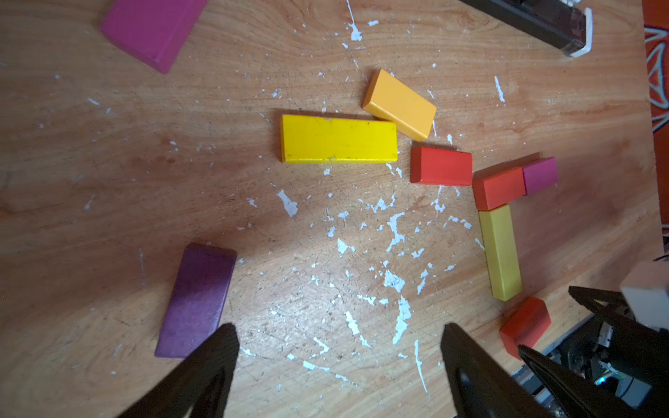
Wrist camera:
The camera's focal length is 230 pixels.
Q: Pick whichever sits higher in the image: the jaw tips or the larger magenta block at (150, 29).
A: the larger magenta block at (150, 29)
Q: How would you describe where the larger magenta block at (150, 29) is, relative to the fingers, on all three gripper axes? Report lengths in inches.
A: left: 4.1 inches / up: 4.3 inches / forward: 3.6 inches
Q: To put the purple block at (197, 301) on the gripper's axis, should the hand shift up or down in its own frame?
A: down
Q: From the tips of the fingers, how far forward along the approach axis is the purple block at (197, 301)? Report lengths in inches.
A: approx. 1.4 inches
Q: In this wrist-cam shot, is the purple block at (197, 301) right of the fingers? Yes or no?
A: no
